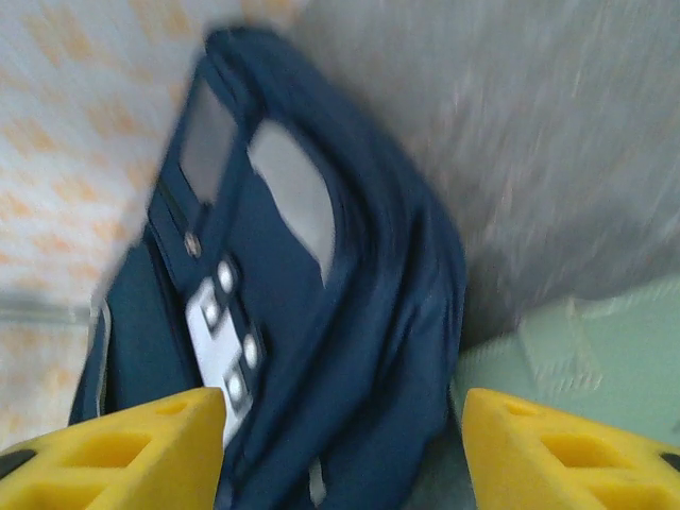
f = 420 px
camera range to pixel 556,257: 176 mm
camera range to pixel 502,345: 170 mm
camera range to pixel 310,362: 192 mm
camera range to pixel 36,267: 671 mm
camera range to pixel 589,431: 70 mm
